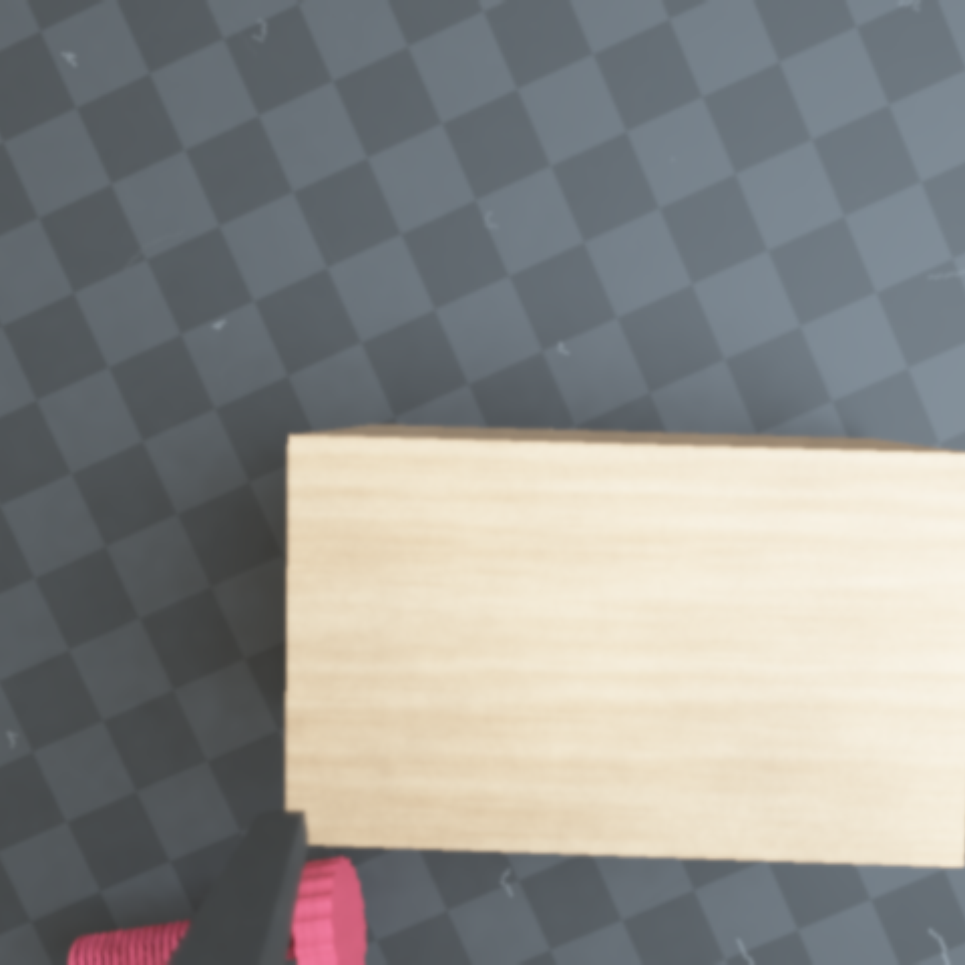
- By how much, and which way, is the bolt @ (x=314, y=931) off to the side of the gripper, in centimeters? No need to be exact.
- left: 5 cm
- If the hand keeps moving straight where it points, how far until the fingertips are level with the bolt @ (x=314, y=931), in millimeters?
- approx. 62 mm
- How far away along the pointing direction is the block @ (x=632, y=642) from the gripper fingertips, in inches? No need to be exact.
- approx. 2 in
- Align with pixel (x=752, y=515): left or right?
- right
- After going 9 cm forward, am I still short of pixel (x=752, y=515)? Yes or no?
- no
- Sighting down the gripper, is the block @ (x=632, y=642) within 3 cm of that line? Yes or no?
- yes
